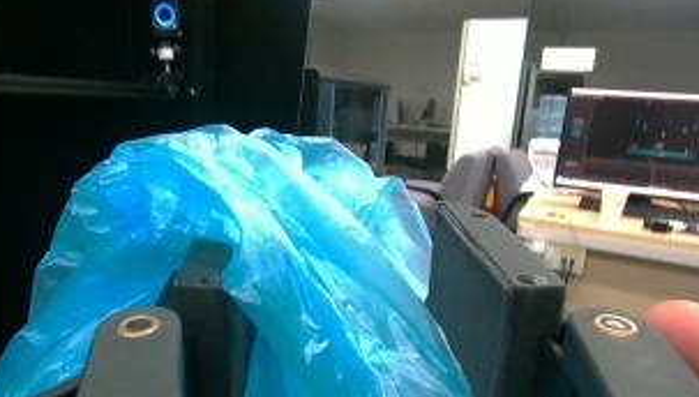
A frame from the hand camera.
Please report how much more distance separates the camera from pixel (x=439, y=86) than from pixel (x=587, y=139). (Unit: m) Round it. 3.5
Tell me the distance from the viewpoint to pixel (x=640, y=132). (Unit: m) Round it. 1.8
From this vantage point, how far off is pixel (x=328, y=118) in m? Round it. 1.6
